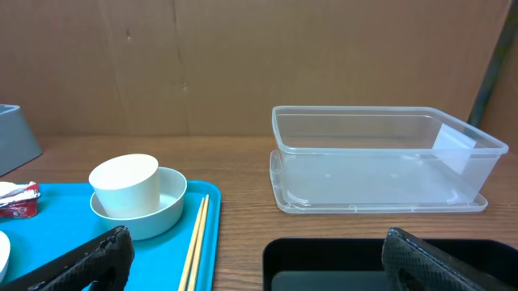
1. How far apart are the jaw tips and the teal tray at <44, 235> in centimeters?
38.0
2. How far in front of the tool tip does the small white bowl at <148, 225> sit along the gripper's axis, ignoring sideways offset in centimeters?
17.8
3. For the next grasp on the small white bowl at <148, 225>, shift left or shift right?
left
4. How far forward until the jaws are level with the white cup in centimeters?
19.5
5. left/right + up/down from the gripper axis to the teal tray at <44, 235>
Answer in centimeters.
27.9 to the left, then 17.8 down
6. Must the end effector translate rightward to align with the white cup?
no
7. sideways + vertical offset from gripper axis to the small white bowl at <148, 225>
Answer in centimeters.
13.4 to the left, then 15.4 down
